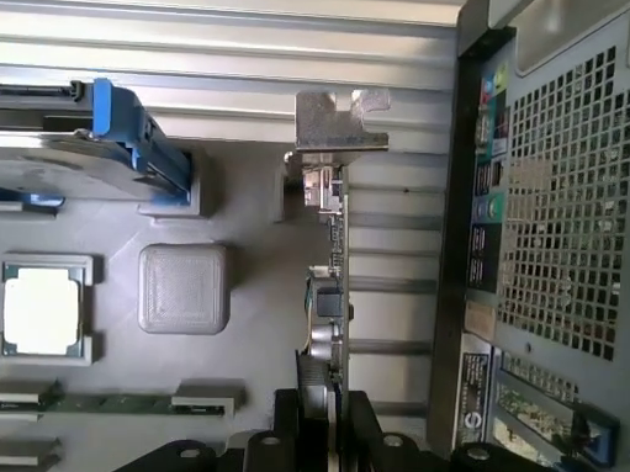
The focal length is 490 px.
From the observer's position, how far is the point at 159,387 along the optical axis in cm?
28.8

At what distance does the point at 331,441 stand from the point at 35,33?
30.2 cm

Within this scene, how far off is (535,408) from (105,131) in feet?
0.692

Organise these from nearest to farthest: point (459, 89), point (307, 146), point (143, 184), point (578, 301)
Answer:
point (307, 146) < point (578, 301) < point (143, 184) < point (459, 89)

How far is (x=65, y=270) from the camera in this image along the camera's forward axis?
271mm

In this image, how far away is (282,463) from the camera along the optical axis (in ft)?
0.306

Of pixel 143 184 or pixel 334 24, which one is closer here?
pixel 143 184

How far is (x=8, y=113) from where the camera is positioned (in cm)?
13.7

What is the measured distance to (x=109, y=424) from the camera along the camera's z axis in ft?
0.930

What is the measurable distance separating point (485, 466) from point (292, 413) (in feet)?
0.163

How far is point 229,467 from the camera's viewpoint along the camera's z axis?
0.098 meters

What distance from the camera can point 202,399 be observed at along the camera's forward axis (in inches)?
10.62

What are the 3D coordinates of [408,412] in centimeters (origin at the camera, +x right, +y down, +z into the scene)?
(5.9, 11.2, 30.6)

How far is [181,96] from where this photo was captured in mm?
299

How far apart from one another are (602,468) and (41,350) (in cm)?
27.6

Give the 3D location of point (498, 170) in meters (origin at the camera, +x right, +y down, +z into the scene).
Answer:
(0.097, -0.034, 0.265)

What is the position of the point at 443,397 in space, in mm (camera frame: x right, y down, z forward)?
(77, 97, 292)

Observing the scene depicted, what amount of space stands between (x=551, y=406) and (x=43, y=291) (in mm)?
265

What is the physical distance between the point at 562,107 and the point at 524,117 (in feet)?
0.106

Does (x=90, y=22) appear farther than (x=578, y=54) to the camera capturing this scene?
Yes

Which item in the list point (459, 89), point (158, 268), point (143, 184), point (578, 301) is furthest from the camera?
point (459, 89)

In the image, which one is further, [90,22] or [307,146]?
[90,22]

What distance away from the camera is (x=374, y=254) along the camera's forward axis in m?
0.307
